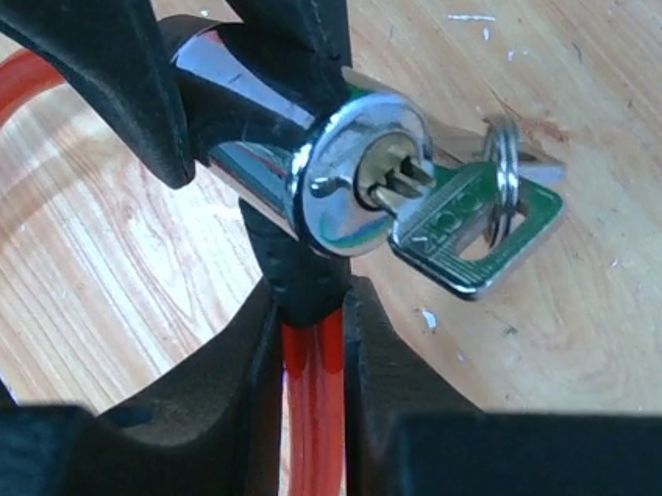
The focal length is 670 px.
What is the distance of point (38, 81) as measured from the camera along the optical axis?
22.2 centimetres

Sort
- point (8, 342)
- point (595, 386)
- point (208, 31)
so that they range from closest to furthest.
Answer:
point (208, 31) → point (595, 386) → point (8, 342)

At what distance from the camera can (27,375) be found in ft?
0.81

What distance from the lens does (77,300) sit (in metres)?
0.24

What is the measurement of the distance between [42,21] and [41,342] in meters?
0.20

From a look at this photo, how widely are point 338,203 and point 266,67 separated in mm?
23

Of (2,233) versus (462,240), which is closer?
(462,240)

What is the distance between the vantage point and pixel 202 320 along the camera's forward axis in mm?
234

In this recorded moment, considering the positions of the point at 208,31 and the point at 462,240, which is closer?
the point at 462,240

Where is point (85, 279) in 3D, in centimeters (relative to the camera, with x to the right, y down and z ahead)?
(-8.8, 1.1, 24.3)

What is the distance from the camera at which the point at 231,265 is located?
0.23 metres

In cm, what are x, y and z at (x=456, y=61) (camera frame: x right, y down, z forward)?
(4.2, -6.3, 22.1)

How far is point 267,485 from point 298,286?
0.111ft

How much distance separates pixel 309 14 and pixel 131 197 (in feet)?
0.54

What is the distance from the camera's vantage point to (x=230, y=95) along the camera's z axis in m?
0.10

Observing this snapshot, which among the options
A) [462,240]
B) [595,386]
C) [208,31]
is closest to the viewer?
[462,240]

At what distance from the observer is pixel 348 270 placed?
124mm

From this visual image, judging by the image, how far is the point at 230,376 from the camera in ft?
0.30

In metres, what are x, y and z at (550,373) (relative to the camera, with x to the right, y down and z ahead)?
(0.069, 0.039, 0.213)

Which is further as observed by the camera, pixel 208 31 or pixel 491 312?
pixel 491 312

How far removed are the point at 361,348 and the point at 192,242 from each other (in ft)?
0.48

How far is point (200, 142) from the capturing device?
10.1 centimetres

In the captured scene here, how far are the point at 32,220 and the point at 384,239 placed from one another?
19.4cm
